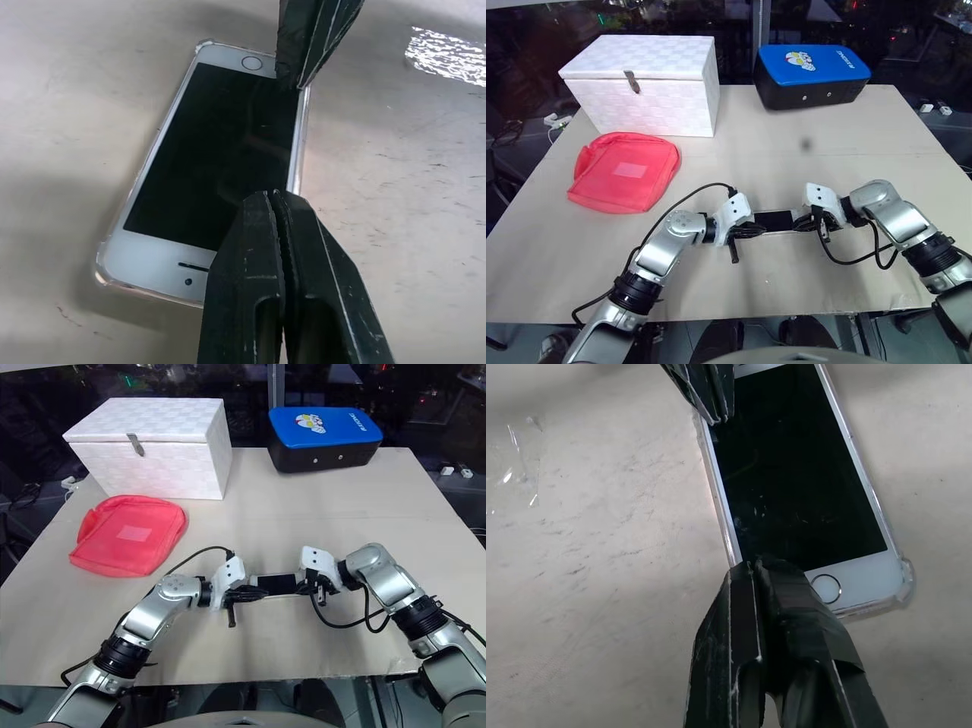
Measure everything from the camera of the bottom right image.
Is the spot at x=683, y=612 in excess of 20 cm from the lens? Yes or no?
No

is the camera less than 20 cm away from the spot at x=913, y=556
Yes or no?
Yes

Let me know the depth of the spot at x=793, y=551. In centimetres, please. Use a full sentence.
Measured from the camera, the spot at x=793, y=551 is 10.3 cm away.

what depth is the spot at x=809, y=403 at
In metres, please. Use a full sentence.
Relative to the camera, the spot at x=809, y=403 sits at a depth of 0.116 m.

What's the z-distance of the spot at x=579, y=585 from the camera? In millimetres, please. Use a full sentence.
The estimated depth of the spot at x=579, y=585 from the camera is 111 mm.

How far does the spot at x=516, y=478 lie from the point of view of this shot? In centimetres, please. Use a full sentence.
The camera sees the spot at x=516, y=478 at a depth of 12.5 cm.

